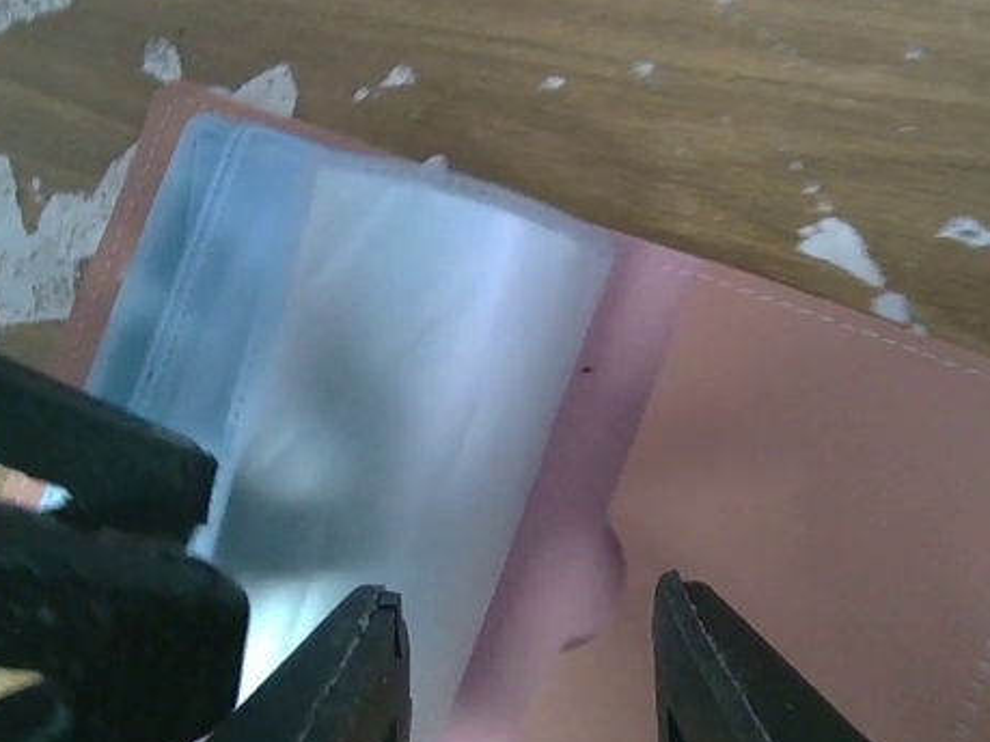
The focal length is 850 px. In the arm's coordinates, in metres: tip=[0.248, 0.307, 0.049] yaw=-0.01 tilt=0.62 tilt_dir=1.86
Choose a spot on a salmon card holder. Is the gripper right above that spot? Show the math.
Salmon card holder: pixel (469, 400)
Spot straight below the gripper: (583, 583)
Gap right in the image ≈ -0.011 m
Gap up in the image ≈ 0.027 m
Image right, in the arm's axes = (cos(yaw), sin(yaw)) = (cos(-0.01), sin(-0.01)) = (1.000, -0.010)
Image up, in the arm's axes = (-sin(yaw), cos(yaw)) = (0.010, 1.000)
Move = gap right * image right + gap up * image up = -0.011 * (1.000, -0.010) + 0.027 * (0.010, 1.000) = (-0.011, 0.027) m
Target = tip + move = (0.248, 0.307) + (-0.011, 0.027) = (0.237, 0.334) m
Length of the move = sqrt((-0.011)^2 + 0.027^2) = 0.029 m
Lined up (within 0.02 m)? 0.029 >= 0.02, so no
